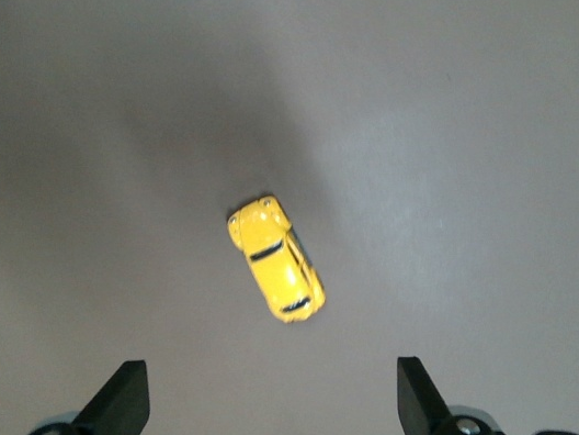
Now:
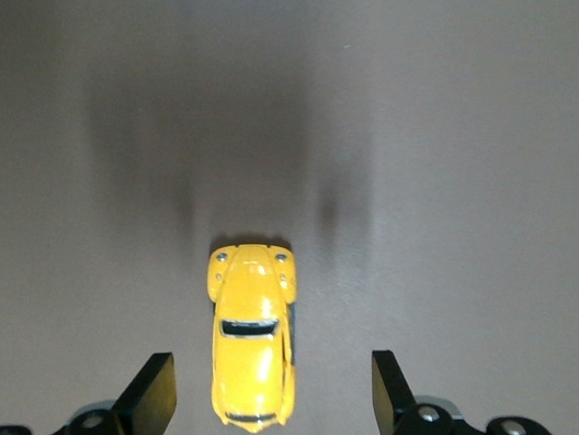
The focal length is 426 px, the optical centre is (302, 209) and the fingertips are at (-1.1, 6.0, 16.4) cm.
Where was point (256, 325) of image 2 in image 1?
[269, 248]
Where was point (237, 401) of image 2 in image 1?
[284, 299]
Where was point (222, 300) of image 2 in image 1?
[244, 244]
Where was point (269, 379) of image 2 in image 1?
[294, 276]
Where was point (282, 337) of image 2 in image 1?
[289, 248]
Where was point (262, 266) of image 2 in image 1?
[260, 214]
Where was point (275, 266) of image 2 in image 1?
[266, 209]
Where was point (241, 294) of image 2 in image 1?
[253, 236]
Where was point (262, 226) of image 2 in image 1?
[251, 190]
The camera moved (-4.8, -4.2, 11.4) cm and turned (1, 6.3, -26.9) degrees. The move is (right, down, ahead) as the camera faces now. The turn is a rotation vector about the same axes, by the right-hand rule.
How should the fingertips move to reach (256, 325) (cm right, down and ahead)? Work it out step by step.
In image 1: (269, 248)
Lens distortion: small
With the camera's turn undone = (269, 248) rotated by (-1, -6.3, 26.9) degrees = (207, 226)
Disparity in y = 226 − 325 = -99 px
Pixels from centre = 226 − 209 = 17 px
Depth = (focal length × move down − pixels from centre × move ahead) ÷ disparity = (426 × (-4.2) − 17 × 11.4) ÷ (-99) = (-1789.2 − 193.8) ÷ (-99) = -1983 ÷ (-99) = 20.0 cm
Right of the camera = (x − centre x) × depth ÷ focal length = (256 − 302) × 20.0 ÷ 426 = -2.2 cm
Down from the camera = (y − centre y) × depth ÷ focal length = (325 − 209) × 20.0 ÷ 426 = 5.4 cm
From the fingertips = (right, down, depth) − fingertips = (-2.2, 5.4, 20.0) − (-1.1, 6.0, 16.4) = (-1.1, -0.6, 3.6) cm
Between the fingers? no
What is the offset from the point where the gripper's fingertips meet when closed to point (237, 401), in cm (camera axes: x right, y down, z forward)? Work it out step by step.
In image 1: (284, 299)
Lens distortion: small
With the camera's turn undone = (284, 299) rotated by (-1, -6.3, 26.9) degrees = (197, 279)
Disparity in y = 279 − 401 = -122 px
Pixels from centre = 279 − 209 = 70 px
Depth = (focal length × move down − pixels from centre × move ahead) ÷ disparity = (426 × (-4.2) − 70 × 11.4) ÷ (-122) = (-1789.2 − 798) ÷ (-122) = -2587.2 ÷ (-122) = 21.2 cm
Right of the camera = (x − centre x) × depth ÷ focal length = (237 − 302) × 21.2 ÷ 426 = -3.2 cm
Down from the camera = (y − centre y) × depth ÷ focal length = (401 − 209) × 21.2 ÷ 426 = 9.6 cm
From the fingertips = (right, down, depth) − fingertips = (-3.2, 9.6, 21.2) − (-1.1, 6.0, 16.4) = (-2.1, 3.6, 4.8) cm
Between the fingers? no
